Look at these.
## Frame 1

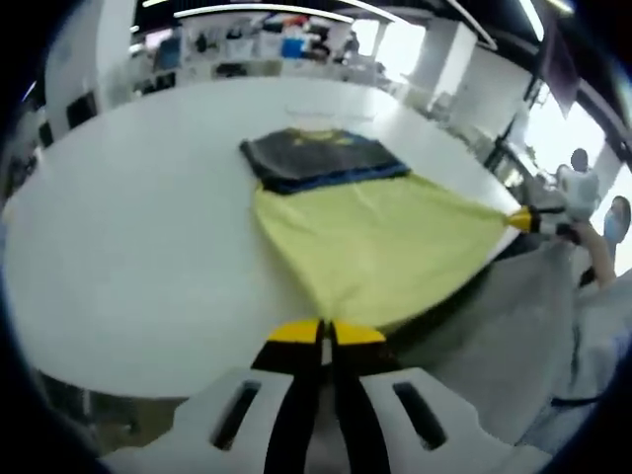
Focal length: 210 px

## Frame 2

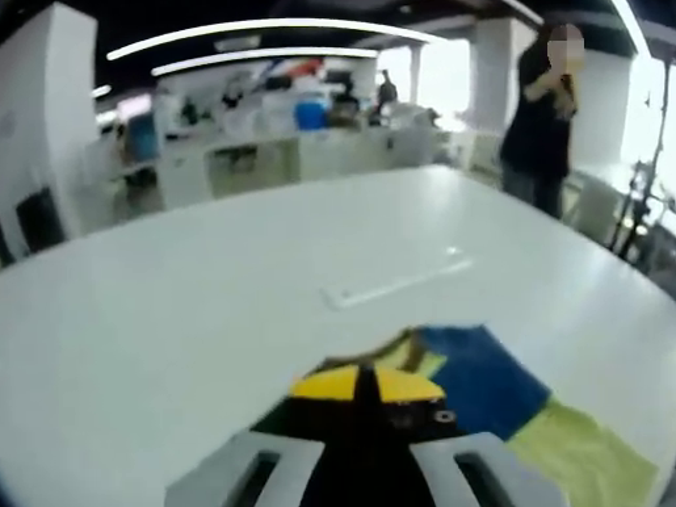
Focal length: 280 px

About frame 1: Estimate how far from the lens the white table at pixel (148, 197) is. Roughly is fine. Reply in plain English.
It's 250 mm away.

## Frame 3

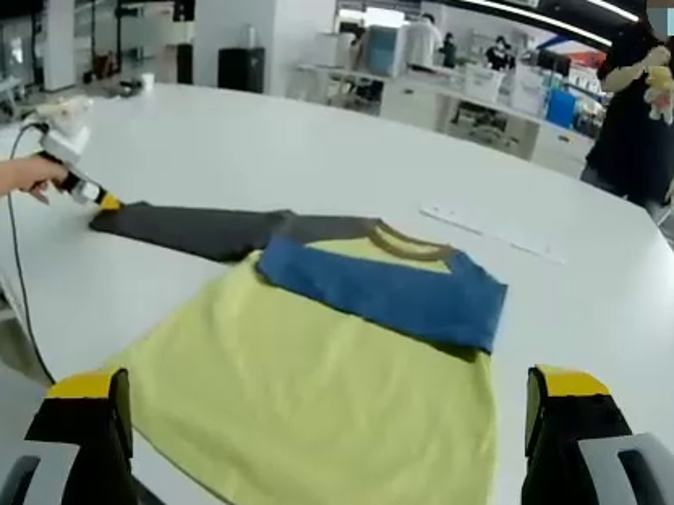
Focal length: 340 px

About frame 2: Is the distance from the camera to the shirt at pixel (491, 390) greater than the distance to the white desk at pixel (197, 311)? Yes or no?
no

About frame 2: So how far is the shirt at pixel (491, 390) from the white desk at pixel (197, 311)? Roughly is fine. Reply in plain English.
They're about 442 mm apart.

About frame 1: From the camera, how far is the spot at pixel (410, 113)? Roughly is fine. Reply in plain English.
870 mm, roughly.

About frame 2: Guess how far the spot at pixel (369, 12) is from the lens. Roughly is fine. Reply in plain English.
About 3669 mm.

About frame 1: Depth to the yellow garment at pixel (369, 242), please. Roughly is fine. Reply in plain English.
Roughly 263 mm.

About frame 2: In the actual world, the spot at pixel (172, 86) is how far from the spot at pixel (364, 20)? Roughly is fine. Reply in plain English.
I'd say 4368 mm.

